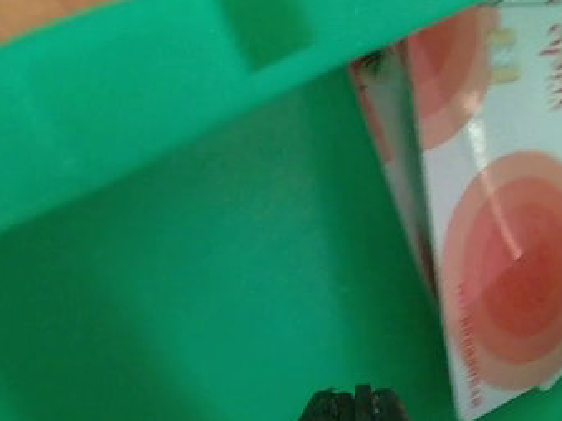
the point at (471, 48) observed depth	12.8 cm
the white card at (521, 234) → the point at (395, 131) length	3.6 cm
straight-line distance the point at (251, 290) to the point at (164, 249)	2.0 cm
lens-to-white card at (521, 234) distance	13.8 cm
camera range to the point at (478, 219)	13.2 cm
dist the point at (325, 358) to the point at (471, 48)	7.3 cm
